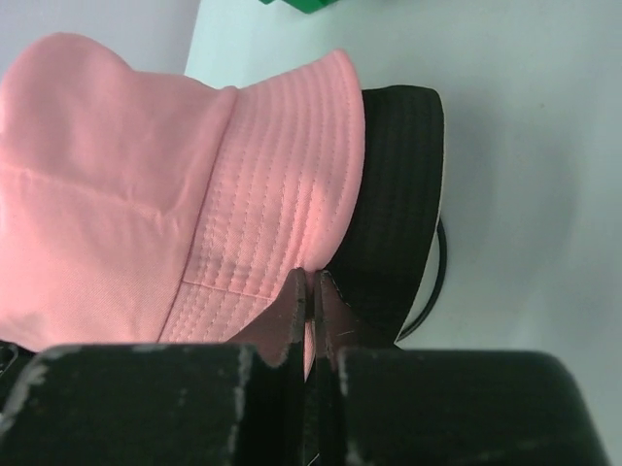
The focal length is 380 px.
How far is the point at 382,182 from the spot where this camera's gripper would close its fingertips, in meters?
0.048

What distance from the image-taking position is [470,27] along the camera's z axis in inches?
10.72

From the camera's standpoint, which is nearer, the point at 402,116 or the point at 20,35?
the point at 402,116

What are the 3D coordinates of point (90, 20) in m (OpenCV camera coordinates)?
(-0.384, -0.367, 0.642)

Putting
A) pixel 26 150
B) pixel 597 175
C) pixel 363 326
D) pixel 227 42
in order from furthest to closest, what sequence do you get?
pixel 227 42
pixel 597 175
pixel 26 150
pixel 363 326

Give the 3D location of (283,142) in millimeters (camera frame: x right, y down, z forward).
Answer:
(-13, -38, 154)

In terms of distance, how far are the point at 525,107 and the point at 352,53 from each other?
0.186 m

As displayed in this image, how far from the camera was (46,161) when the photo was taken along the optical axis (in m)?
0.144

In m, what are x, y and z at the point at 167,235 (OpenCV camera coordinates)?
(-0.057, 0.000, 0.148)

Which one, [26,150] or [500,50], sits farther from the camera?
[500,50]

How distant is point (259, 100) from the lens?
0.537 ft

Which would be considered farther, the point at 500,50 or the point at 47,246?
the point at 500,50

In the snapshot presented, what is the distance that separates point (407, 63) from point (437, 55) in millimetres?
28

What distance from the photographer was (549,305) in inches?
8.36

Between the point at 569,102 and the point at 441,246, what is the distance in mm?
114

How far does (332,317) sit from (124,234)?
0.097m

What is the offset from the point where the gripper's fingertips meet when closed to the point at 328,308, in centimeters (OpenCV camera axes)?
(0.5, 0.3, -4.7)

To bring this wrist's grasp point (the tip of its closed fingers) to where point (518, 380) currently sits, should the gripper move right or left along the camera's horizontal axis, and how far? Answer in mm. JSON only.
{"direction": "right", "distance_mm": 19}

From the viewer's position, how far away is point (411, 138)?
0.516ft

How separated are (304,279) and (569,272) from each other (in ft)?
0.531

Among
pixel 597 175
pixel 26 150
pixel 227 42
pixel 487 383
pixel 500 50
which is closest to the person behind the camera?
pixel 487 383

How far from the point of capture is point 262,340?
0.267ft

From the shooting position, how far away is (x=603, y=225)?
0.652 ft

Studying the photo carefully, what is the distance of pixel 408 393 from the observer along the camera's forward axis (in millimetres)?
32

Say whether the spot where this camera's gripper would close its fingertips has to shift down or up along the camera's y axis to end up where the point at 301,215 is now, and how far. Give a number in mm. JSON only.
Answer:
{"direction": "up", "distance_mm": 25}

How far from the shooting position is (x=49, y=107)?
149 millimetres

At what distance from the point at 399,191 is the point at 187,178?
85 millimetres
